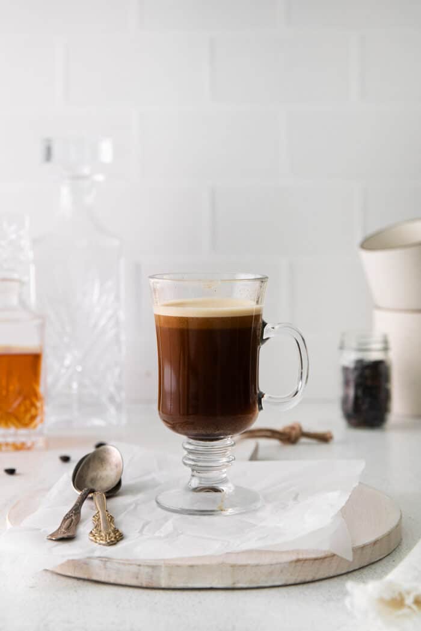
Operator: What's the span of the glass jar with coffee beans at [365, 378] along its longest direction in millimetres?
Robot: 79 millimetres.
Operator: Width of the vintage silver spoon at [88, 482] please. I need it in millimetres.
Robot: Close to 23 millimetres.
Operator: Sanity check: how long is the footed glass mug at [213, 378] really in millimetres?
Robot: close to 149 millimetres
